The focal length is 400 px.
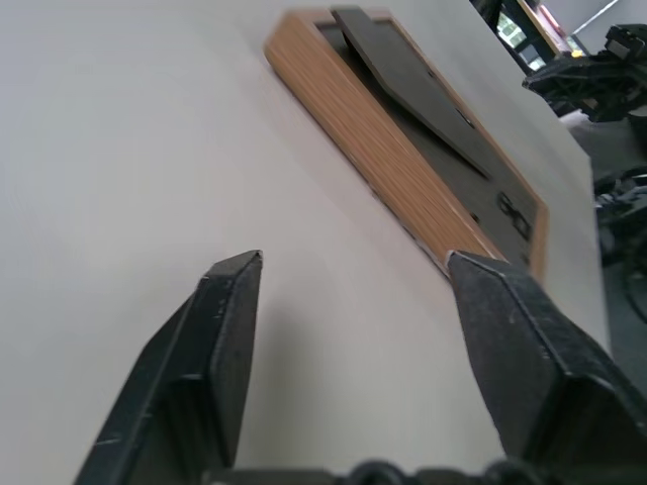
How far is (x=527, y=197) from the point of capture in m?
0.281

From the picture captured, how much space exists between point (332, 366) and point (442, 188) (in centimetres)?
10.3

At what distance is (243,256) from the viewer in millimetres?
89

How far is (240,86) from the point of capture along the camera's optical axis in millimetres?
174

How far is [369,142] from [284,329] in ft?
0.354

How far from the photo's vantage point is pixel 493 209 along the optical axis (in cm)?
22.2

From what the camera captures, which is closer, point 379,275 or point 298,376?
point 298,376

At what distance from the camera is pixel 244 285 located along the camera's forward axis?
7.9 cm

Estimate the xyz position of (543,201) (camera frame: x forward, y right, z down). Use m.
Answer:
(0.308, 0.171, -0.033)

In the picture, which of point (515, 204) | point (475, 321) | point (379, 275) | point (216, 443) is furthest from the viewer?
point (515, 204)

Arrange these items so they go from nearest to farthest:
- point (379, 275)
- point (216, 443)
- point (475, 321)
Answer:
point (216, 443) → point (475, 321) → point (379, 275)

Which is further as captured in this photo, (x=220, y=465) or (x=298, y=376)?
(x=298, y=376)

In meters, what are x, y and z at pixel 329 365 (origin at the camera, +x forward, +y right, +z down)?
(0.121, 0.002, 0.037)

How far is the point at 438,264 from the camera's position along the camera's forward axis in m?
0.195

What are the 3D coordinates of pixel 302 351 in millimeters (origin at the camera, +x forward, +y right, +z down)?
(117, -6, 32)

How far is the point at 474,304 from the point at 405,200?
0.110m

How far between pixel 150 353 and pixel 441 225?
0.152 m

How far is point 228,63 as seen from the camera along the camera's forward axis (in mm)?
177

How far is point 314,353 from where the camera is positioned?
120 millimetres

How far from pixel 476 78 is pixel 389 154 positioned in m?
0.233

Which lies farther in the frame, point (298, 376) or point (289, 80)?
point (289, 80)

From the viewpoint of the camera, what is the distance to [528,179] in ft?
1.049

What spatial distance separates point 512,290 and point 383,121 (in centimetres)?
12.7
